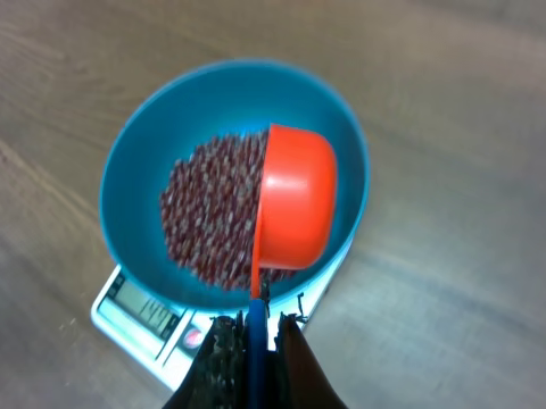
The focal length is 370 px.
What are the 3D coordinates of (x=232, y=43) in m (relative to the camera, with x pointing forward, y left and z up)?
(0.402, 0.044, 0.176)

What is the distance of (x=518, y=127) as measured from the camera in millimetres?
319

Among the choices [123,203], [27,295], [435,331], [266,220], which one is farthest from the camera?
[27,295]

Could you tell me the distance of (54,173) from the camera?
37.2 cm

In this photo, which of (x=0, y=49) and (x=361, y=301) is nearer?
(x=361, y=301)

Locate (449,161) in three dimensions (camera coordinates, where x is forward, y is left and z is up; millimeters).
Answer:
(317, -151, 37)

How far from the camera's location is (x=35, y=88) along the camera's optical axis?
0.421 metres

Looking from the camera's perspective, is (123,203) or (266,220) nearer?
(266,220)

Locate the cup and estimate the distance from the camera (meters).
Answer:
[294, 199], 0.137 meters

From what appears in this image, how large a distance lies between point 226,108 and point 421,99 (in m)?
0.184

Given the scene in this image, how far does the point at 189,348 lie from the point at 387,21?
0.366m

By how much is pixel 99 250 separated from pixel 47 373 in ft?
0.350

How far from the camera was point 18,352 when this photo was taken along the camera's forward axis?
0.309m

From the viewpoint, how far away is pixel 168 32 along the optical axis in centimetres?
42.2

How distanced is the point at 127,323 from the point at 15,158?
23.6cm

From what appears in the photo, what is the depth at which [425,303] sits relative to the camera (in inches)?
10.95

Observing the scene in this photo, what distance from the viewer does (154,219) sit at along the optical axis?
0.274 m

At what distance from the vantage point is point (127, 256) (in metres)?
0.225
